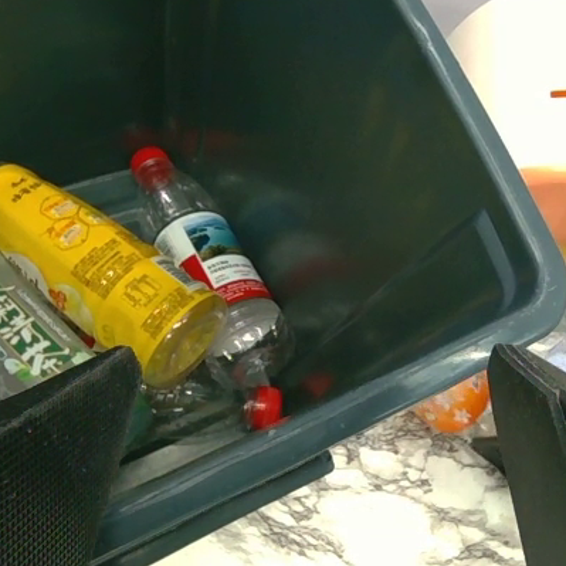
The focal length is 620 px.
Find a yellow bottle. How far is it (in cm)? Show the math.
Location: (117, 287)
Opposite edges: (42, 290), (105, 217)
Apparent size = √((105 - 42)² + (290 - 217)²) = 96 px
Actual size ≈ 5.7 cm
Distance = focal length × actual size / apparent size = 620 × 5.7 / 96 = 36.8 cm
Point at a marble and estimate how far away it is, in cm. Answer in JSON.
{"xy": [387, 539], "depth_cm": 49.2}
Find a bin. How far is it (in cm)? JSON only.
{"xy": [246, 50], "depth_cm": 35.1}
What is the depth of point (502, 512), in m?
0.524
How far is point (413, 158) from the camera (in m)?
0.246
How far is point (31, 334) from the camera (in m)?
0.323
